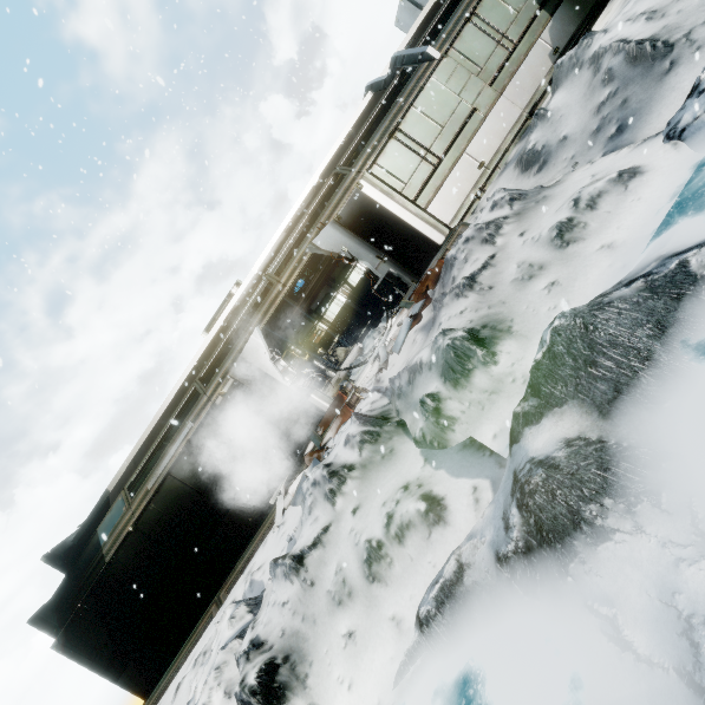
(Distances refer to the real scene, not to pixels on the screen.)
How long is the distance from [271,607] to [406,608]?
94.2 inches

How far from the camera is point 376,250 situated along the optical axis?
970 cm

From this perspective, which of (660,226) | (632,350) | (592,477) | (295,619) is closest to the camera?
(592,477)

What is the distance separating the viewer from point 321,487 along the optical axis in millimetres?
5863

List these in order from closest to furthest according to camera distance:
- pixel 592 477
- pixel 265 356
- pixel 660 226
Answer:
pixel 592 477 → pixel 660 226 → pixel 265 356

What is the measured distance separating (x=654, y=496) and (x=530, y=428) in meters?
1.22

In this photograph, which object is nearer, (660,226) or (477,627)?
(477,627)

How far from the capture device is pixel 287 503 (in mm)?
8596

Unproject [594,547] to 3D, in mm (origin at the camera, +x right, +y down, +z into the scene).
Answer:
(1669, 1344, 2624)

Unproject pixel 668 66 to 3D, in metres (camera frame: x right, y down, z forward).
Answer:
(4.50, -4.06, 5.40)

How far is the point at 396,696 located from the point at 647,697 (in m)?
2.35

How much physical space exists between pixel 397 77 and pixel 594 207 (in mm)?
8485

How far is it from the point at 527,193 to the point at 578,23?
727 cm

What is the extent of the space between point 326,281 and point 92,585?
13.5 meters

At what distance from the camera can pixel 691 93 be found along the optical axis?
4.67 meters

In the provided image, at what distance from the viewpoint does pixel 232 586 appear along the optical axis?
892 cm

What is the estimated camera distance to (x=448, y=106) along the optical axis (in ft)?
32.0

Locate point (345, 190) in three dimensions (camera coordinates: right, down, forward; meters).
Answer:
(-0.19, -4.32, 10.08)

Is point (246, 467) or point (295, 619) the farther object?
point (246, 467)

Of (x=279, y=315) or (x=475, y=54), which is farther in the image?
(x=279, y=315)

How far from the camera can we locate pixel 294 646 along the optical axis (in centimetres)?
465

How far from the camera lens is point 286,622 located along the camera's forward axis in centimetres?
496

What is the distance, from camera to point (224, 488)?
958cm
